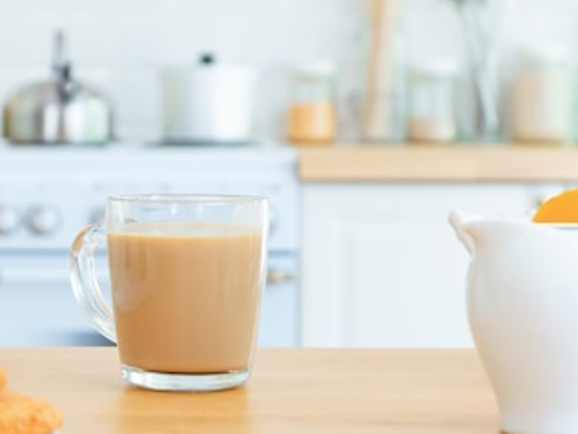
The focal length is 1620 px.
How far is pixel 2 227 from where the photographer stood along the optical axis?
286 centimetres

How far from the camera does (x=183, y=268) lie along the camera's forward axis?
1045 millimetres

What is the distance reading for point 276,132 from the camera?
12.0ft

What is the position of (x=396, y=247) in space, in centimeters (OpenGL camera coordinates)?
(20, -5, -298)

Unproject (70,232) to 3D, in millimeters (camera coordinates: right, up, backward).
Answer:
(-394, -28, -2909)

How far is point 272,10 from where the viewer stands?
363 cm

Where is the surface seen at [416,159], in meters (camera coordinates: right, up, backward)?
(0.23, 0.10, -2.97)

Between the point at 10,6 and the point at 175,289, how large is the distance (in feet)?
8.68

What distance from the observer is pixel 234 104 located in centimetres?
329

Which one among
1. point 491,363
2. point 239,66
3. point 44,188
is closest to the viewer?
point 491,363

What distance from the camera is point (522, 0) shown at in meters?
3.69

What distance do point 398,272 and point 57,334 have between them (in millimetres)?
630

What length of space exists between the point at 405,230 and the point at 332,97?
0.68 meters

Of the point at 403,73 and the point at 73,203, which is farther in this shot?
the point at 403,73

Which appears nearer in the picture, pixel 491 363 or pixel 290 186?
pixel 491 363

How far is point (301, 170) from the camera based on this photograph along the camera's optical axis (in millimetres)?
2928

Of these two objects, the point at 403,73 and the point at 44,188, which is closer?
the point at 44,188

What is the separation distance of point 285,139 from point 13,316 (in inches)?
36.9

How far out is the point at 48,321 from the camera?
2901 mm

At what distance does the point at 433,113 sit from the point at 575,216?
7.74 ft

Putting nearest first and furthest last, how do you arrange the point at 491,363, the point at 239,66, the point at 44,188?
the point at 491,363
the point at 44,188
the point at 239,66

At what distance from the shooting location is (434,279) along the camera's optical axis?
2.99 m

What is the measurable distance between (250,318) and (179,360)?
0.05 metres
